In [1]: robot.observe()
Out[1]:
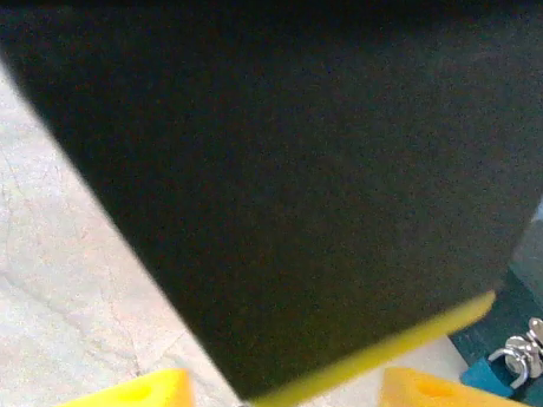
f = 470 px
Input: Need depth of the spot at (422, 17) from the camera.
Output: 1.5 in.
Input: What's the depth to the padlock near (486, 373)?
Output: 10.2 in.
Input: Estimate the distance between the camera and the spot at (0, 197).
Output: 11.9 in.
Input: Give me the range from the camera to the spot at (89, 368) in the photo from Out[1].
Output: 9.2 in.
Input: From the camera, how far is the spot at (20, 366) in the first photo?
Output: 9.0 in.
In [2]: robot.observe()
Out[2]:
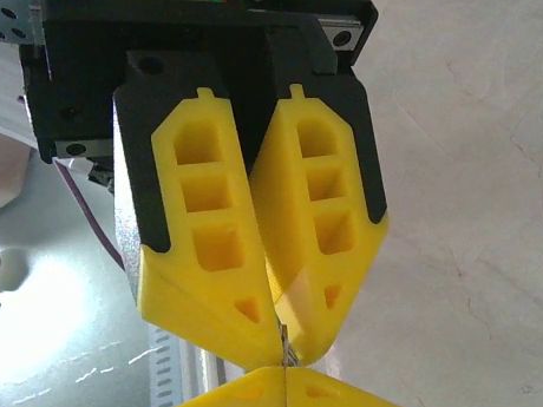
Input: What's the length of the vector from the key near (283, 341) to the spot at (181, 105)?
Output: 2.2 in.
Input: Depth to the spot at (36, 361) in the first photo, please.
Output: 9.1 in.
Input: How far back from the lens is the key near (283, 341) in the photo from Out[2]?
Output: 4.0 in.
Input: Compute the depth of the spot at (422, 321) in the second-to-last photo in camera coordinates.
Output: 2.0 in.
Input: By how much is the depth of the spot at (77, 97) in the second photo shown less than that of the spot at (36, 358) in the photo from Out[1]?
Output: 4.4 in.
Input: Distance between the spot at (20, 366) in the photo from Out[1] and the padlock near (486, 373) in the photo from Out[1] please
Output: 9.9 in.
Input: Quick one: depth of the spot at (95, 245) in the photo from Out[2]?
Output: 23.4 in.
